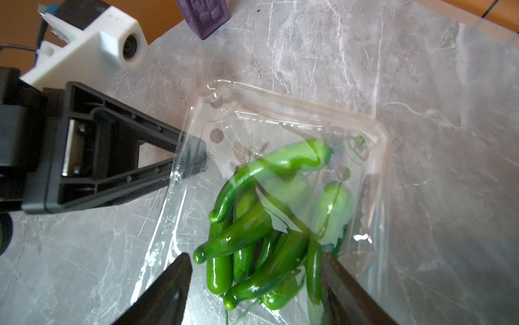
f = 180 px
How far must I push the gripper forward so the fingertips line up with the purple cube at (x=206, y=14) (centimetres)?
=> 26.1 cm
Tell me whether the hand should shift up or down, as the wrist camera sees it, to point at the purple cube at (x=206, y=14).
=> up
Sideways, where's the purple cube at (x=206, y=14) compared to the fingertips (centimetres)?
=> 7.2 cm left
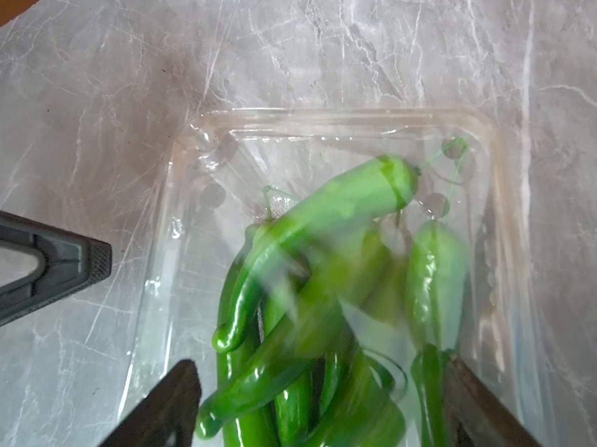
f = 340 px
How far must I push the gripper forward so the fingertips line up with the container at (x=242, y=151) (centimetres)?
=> 13.3 cm
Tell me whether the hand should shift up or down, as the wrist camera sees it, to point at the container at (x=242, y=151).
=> up
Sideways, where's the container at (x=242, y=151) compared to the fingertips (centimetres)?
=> 4.8 cm left
